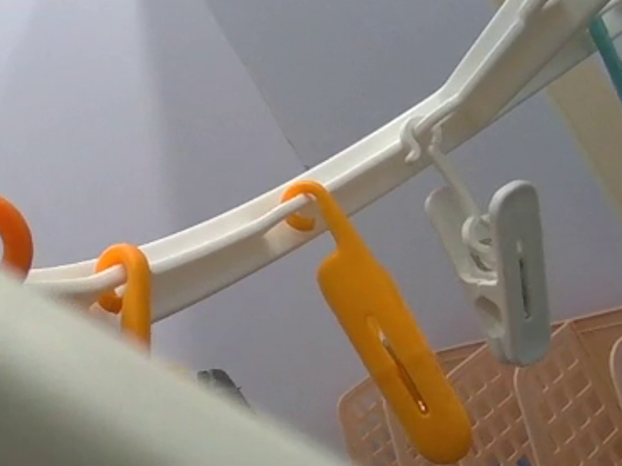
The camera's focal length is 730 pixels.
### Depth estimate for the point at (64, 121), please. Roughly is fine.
Close to 76 centimeters.

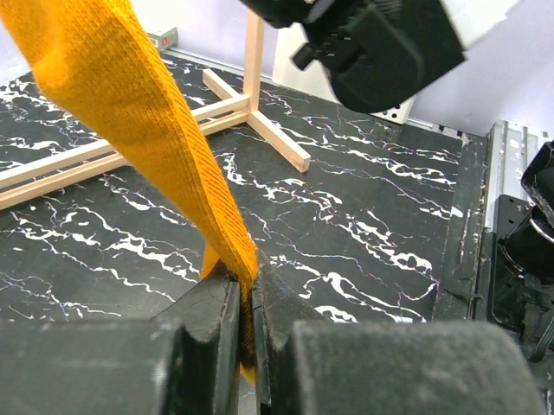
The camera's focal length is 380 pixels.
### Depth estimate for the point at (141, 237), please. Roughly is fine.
Close to 40 centimeters.

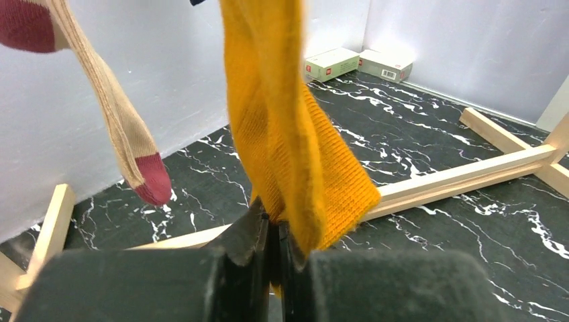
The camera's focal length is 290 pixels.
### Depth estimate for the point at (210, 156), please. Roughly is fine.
Close to 42 centimeters.

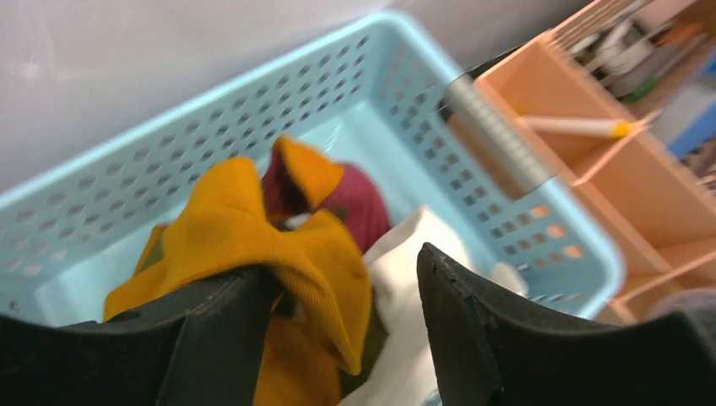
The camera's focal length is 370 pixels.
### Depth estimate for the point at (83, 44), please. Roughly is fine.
Close to 15 centimeters.

